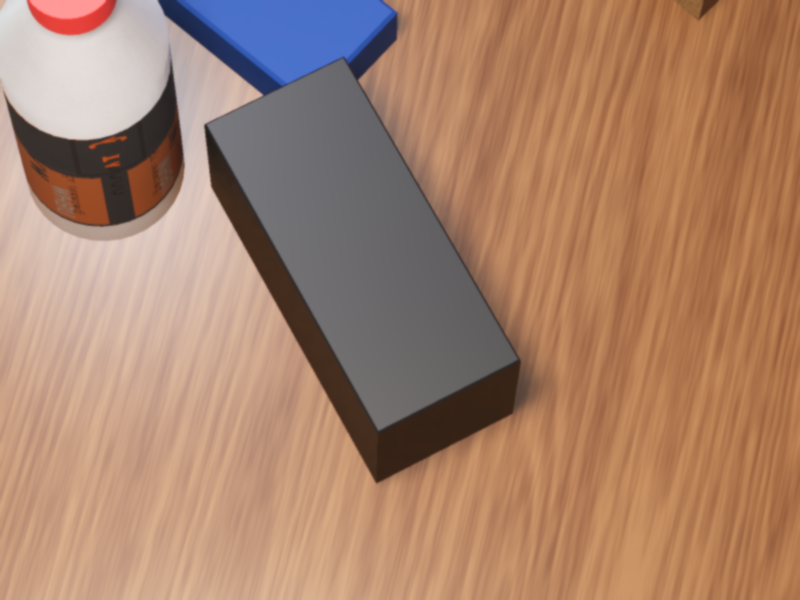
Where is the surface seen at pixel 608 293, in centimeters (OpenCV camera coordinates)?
(7.7, -0.2, 116.3)

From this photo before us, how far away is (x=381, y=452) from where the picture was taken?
43.40 inches

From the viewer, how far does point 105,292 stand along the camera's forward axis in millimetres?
1160

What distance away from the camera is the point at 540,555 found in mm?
1128

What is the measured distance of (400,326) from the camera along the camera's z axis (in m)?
1.092

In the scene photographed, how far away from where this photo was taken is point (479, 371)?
3.566 feet

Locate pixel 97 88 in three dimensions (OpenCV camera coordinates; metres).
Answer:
(-0.101, -0.070, 1.052)

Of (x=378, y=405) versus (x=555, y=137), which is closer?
(x=378, y=405)

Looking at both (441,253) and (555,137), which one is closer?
(441,253)

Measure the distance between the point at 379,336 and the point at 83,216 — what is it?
127mm

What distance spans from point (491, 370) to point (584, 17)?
0.583 feet

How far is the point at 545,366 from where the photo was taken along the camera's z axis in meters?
1.153

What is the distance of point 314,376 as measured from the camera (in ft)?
3.773

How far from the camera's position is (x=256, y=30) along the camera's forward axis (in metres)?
1.167

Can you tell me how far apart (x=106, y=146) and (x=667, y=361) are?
22.3 cm

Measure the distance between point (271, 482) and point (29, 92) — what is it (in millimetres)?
175
